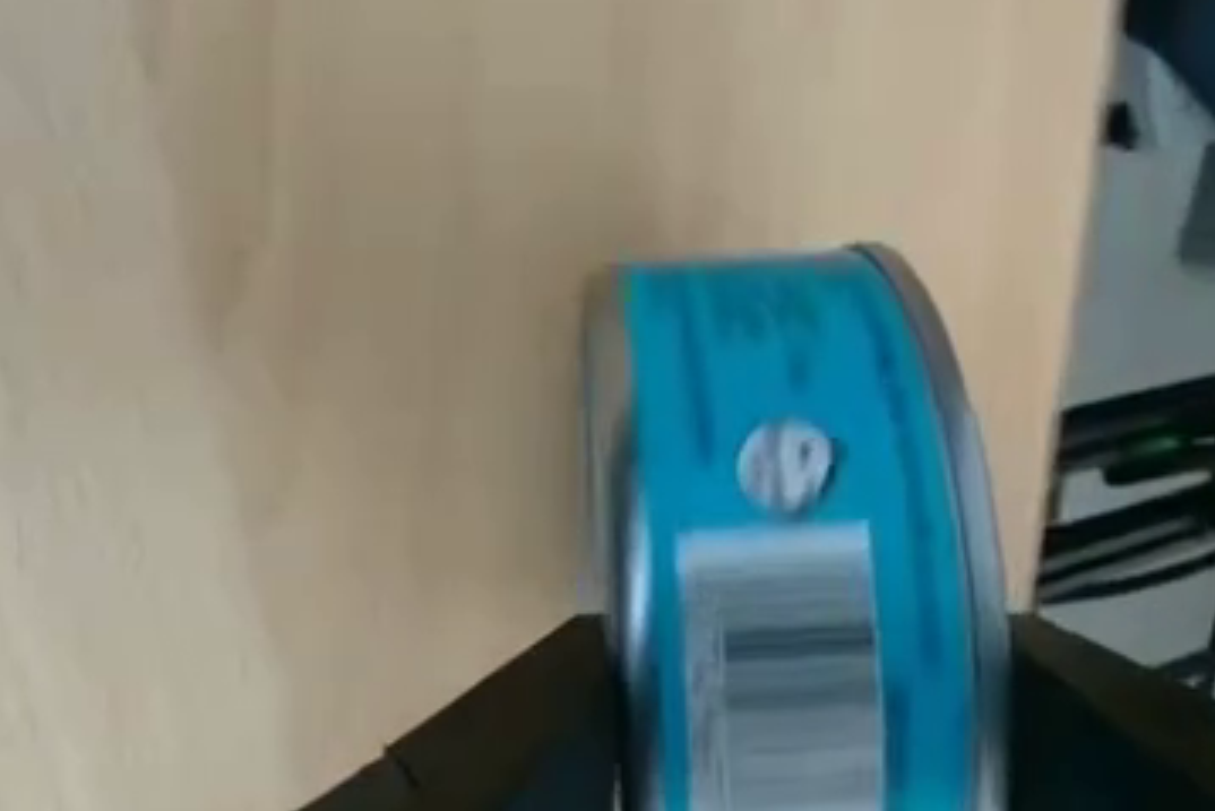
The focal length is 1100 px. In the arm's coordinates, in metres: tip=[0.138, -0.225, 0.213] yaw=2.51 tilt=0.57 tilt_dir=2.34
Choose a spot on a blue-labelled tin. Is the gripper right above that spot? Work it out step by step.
Blue-labelled tin: pixel (785, 463)
Spot straight below the gripper: (803, 681)
Gap right in the picture ≈ -0.004 m
Gap up in the picture ≈ 0.026 m
Picture right, in the arm's axes = (cos(yaw), sin(yaw)) = (cos(2.51), sin(2.51)) = (-0.807, 0.590)
Picture up, in the arm's axes = (-sin(yaw), cos(yaw)) = (-0.590, -0.807)
Move = gap right * picture right + gap up * picture up = -0.004 * (-0.807, 0.590) + 0.026 * (-0.590, -0.807) = (-0.012, -0.023) m
Goal = tip + move = (0.138, -0.225) + (-0.012, -0.023) = (0.126, -0.248) m
Length of the move = sqrt((-0.012)^2 + (-0.023)^2) = 0.026 m
Lined up (within 0.02 m)? 0.026 >= 0.02, so no
